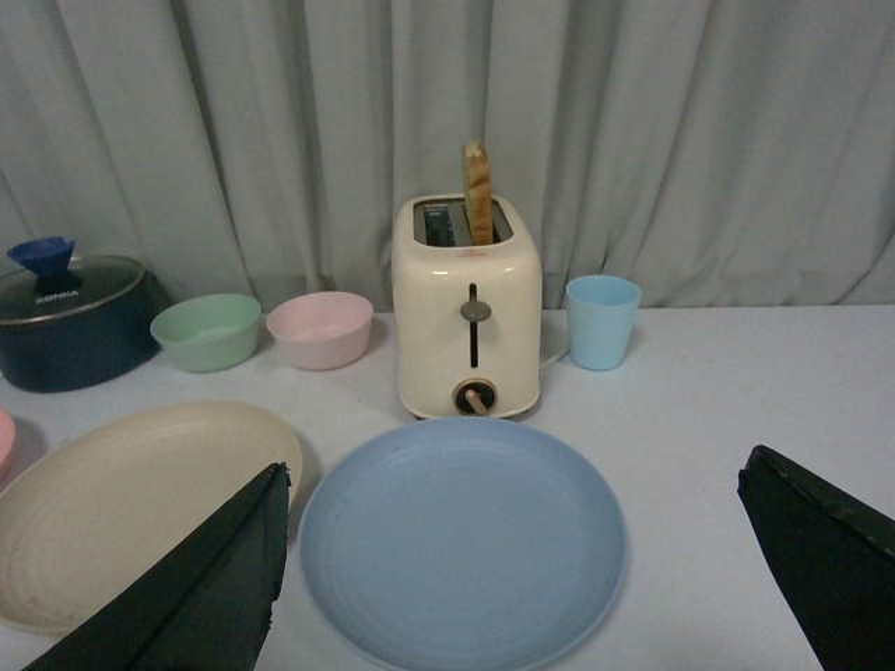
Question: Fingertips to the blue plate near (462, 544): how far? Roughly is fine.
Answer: 13 inches

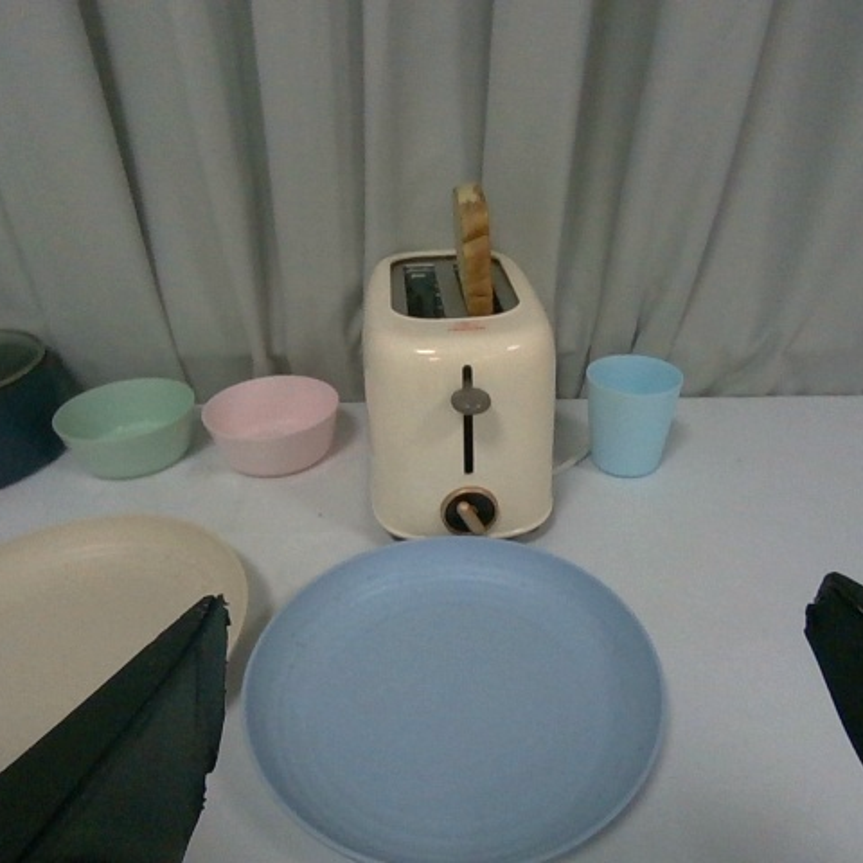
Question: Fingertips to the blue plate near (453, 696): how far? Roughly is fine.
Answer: 13 inches

